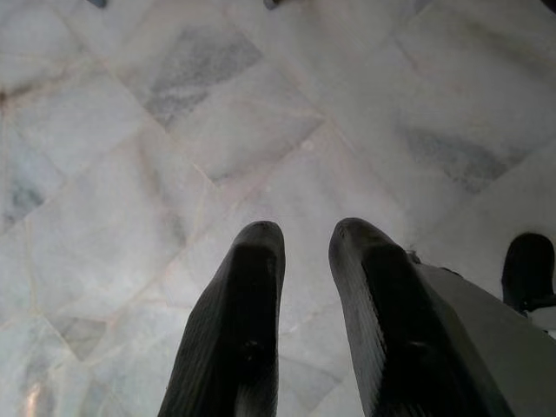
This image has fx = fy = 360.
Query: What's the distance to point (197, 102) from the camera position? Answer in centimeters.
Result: 70.8 centimeters
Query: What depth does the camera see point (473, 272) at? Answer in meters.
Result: 0.626 meters
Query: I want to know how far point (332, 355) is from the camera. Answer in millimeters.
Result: 648 millimeters
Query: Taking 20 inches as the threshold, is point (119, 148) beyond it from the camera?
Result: yes
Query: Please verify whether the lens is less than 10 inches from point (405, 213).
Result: no
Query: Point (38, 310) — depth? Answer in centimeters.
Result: 74.7 centimeters
